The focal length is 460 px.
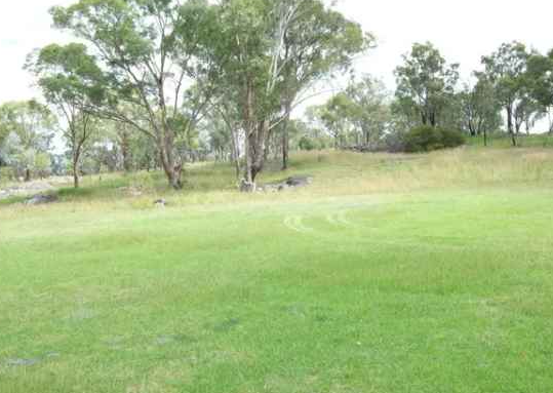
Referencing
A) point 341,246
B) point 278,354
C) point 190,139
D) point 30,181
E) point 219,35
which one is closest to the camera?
point 278,354

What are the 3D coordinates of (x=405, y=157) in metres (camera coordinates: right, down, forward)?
(12.39, -3.78, 44.90)

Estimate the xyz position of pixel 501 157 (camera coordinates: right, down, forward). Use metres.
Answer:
(16.44, -2.89, 34.57)

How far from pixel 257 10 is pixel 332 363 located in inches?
1068

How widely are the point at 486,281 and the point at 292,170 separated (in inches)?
1401

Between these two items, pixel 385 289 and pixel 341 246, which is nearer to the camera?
pixel 385 289

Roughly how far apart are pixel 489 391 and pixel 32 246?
10.4 m

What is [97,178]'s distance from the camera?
53.8 m

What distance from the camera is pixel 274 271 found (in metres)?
7.58

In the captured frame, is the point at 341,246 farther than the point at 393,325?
Yes

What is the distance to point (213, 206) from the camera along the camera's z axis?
776 inches

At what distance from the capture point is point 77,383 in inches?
162

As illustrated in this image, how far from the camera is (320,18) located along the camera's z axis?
3622 centimetres

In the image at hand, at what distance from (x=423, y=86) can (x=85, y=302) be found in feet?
180

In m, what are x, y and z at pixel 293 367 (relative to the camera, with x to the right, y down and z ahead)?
(0.15, 1.55, 4.24)

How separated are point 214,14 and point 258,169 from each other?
11.3 metres

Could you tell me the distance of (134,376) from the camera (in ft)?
13.8

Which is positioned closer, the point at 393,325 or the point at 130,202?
the point at 393,325

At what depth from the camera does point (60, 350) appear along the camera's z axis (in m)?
4.88

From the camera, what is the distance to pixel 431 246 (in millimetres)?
8764

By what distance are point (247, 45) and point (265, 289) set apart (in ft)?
84.9

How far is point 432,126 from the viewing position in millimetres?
52961

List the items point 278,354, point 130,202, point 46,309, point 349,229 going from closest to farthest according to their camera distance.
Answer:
point 278,354
point 46,309
point 349,229
point 130,202
